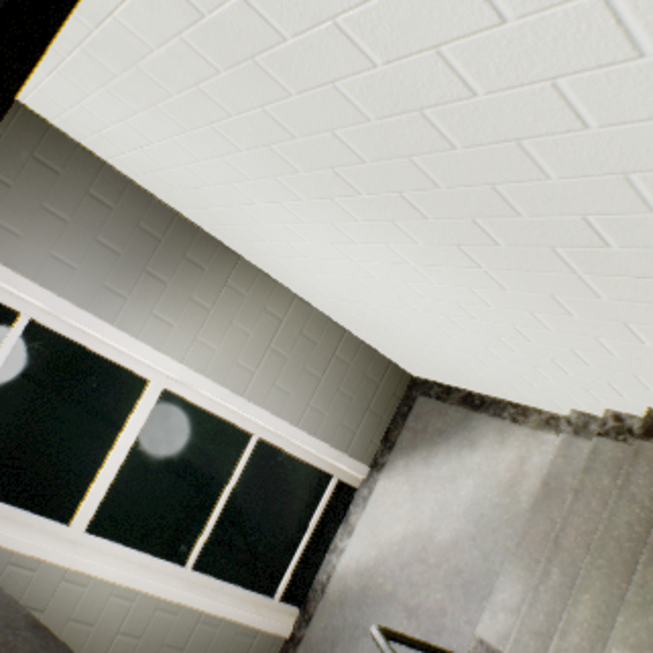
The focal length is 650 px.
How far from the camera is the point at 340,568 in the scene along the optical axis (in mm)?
4641

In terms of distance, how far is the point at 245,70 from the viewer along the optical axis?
1.93 metres

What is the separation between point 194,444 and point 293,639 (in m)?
1.61

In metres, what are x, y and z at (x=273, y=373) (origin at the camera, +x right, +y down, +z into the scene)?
(-0.36, 0.31, 4.36)

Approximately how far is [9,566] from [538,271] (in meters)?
3.17

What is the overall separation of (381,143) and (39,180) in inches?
87.5

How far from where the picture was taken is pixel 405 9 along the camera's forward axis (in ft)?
4.54

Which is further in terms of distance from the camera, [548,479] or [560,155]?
[548,479]

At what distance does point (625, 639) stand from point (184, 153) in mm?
2651

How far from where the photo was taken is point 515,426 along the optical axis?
420 centimetres

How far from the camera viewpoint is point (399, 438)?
4.85m

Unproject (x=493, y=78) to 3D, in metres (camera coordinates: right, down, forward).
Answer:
(0.37, -0.55, 1.46)

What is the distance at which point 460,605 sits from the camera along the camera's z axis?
387 centimetres

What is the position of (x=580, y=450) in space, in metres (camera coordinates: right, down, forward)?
(1.37, 0.67, 3.62)

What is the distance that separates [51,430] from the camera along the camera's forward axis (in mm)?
3754

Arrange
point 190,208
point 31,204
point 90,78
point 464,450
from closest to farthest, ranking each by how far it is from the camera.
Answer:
point 90,78 < point 31,204 < point 190,208 < point 464,450

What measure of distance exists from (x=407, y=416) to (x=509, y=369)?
1.41 meters

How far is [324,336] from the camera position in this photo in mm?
4561

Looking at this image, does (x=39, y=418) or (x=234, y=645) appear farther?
(x=234, y=645)

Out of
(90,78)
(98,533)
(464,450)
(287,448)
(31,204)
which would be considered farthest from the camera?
(287,448)

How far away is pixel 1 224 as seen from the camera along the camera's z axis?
10.8ft

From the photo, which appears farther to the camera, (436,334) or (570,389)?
(436,334)

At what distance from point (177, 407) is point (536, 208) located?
9.55 feet
